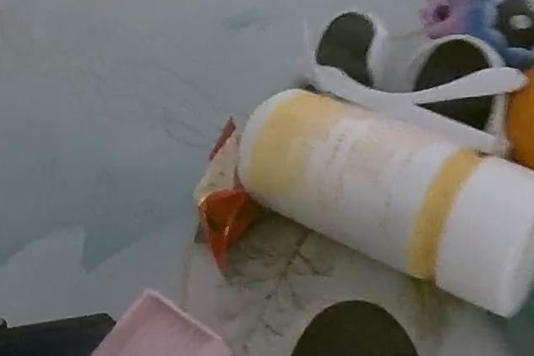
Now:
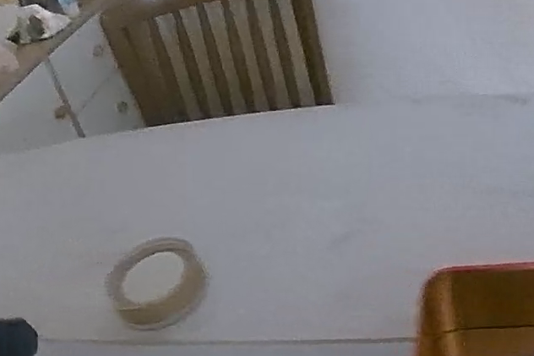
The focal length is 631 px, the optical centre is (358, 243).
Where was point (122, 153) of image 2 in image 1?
out of view
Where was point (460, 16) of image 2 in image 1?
out of view
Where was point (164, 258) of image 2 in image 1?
out of view
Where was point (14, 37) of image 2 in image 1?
out of view
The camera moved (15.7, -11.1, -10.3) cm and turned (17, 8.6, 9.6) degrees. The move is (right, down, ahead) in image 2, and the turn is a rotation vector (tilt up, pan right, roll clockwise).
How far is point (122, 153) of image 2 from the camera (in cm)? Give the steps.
Match in image 1: out of view, so can't triangulate
Depth ≈ 64.7 cm
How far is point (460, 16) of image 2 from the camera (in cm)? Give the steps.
Match in image 1: out of view, so can't triangulate
Depth ≈ 116.2 cm
